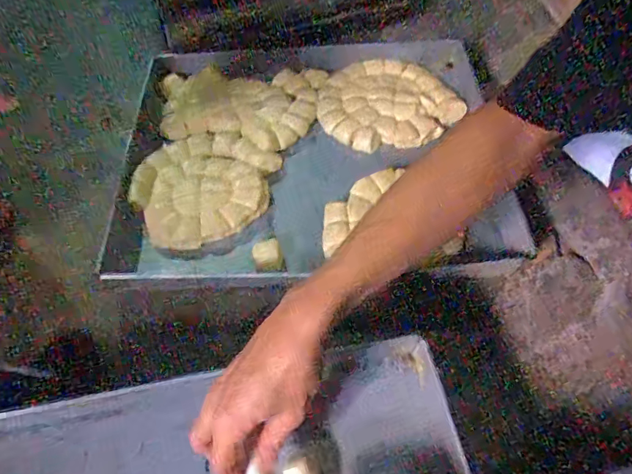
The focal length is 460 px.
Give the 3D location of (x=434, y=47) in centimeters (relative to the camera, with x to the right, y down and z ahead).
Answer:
(18.3, -29.2, 70.7)

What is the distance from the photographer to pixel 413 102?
690 mm

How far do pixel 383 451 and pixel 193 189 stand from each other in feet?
1.341

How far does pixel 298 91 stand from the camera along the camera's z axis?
71.3 centimetres

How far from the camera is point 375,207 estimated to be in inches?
23.97

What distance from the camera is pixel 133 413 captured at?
0.449m

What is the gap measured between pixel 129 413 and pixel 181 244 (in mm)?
217

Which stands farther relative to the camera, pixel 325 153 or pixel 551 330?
pixel 325 153

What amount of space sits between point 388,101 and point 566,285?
0.356 meters

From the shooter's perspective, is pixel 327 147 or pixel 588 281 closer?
pixel 588 281

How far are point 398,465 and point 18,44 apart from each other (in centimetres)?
56.8

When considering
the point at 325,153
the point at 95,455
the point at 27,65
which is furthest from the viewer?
the point at 325,153

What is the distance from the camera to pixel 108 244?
552mm

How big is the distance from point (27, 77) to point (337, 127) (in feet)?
1.298

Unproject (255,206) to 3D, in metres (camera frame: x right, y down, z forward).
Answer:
(-0.081, -0.041, 0.617)

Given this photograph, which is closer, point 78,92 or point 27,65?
point 27,65

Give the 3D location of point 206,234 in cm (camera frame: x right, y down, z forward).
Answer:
(-14.3, -0.4, 60.2)

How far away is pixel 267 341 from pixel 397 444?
0.622 ft

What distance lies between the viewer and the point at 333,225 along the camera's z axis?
23.66 inches

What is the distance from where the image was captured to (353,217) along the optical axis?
603 mm

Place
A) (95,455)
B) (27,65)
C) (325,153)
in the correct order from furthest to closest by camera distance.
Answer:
(325,153), (27,65), (95,455)

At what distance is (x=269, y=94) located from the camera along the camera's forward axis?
705mm

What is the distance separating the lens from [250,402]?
0.326 m
